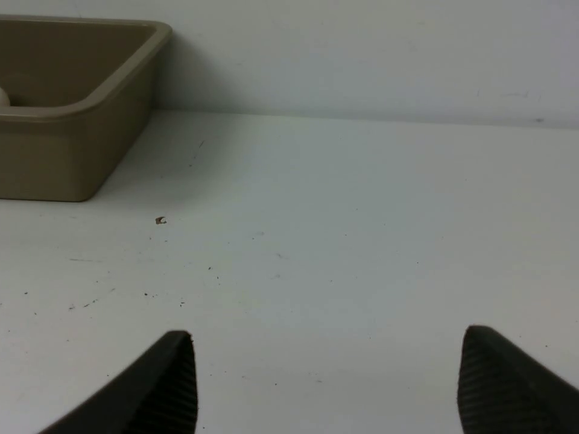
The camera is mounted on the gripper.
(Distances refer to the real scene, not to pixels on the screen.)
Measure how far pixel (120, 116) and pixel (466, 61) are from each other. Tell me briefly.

Straight-line distance, pixel (120, 116) to pixel (466, 61): 33.6 centimetres.

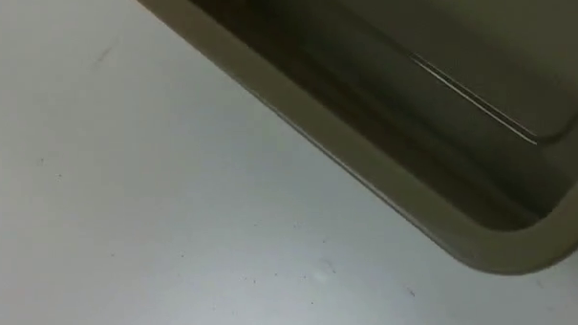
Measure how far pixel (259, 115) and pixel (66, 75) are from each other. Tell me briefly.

Straight-line distance, pixel (259, 115) to pixel (66, 75): 13.9 centimetres.

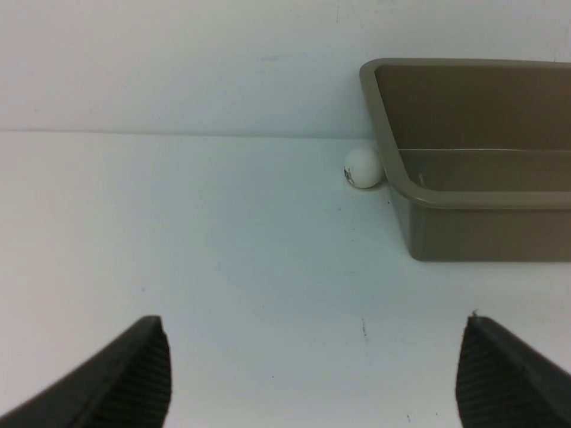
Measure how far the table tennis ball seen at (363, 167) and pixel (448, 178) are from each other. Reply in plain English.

Straight-line distance, the table tennis ball seen at (363, 167) to pixel (448, 178): 10.0 centimetres.

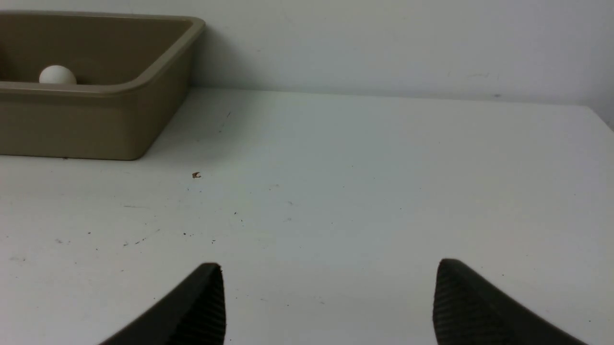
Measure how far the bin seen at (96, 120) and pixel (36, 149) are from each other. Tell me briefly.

Straight-line distance, the bin seen at (96, 120) to pixel (36, 149): 9.0 centimetres.

